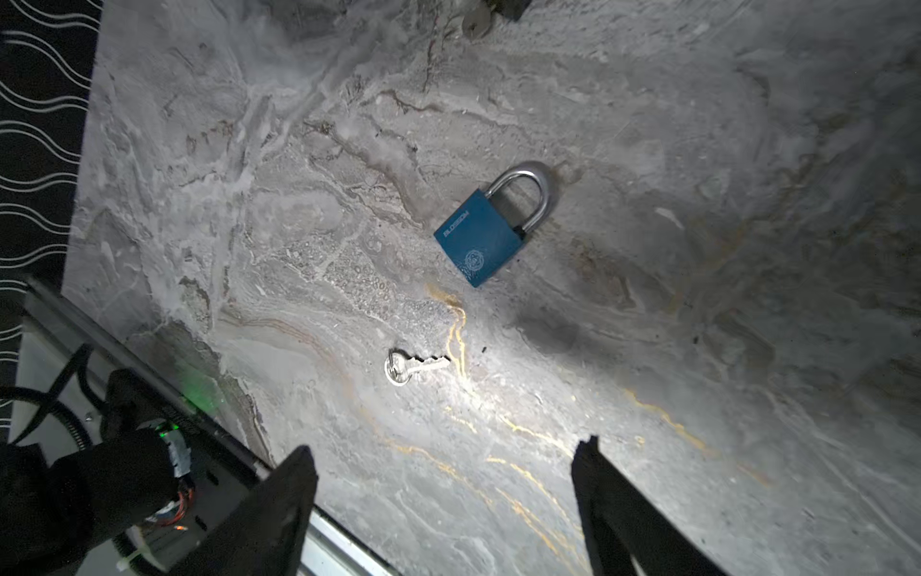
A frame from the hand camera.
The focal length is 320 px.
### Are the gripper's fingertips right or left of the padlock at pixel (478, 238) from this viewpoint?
left

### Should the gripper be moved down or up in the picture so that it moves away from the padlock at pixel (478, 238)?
down

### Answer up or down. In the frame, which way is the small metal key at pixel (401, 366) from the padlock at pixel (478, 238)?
down

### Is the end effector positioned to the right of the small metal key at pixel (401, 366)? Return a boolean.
true

